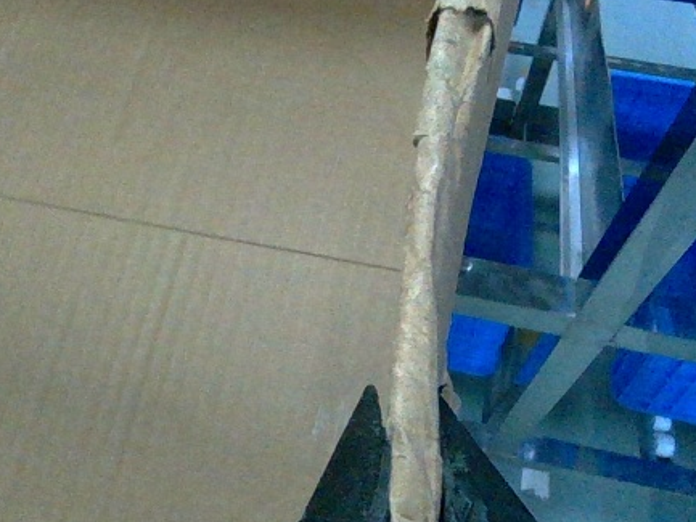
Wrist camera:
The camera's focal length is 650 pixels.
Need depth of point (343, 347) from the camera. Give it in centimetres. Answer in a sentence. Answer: Looking through the camera, point (343, 347) is about 25.9 centimetres away.
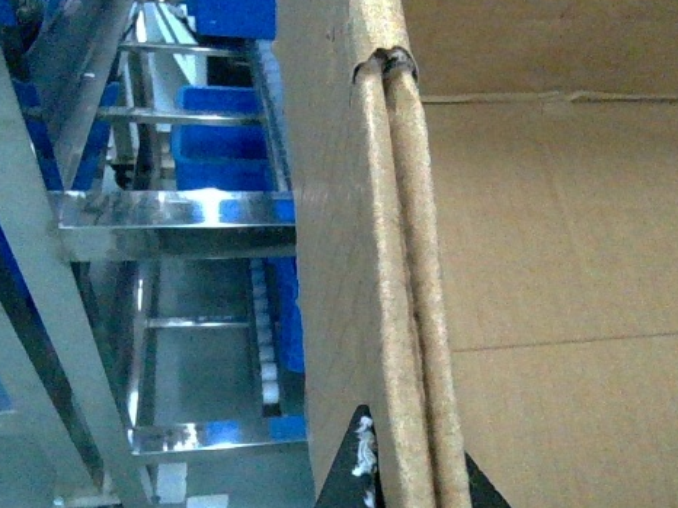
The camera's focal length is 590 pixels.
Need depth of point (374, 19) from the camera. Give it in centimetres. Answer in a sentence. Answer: Looking through the camera, point (374, 19) is about 9.3 centimetres away.
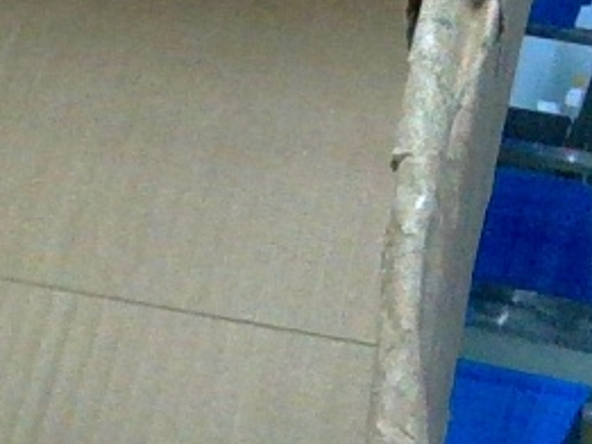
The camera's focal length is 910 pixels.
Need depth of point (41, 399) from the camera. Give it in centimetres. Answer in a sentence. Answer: Looking through the camera, point (41, 399) is about 26.7 centimetres away.
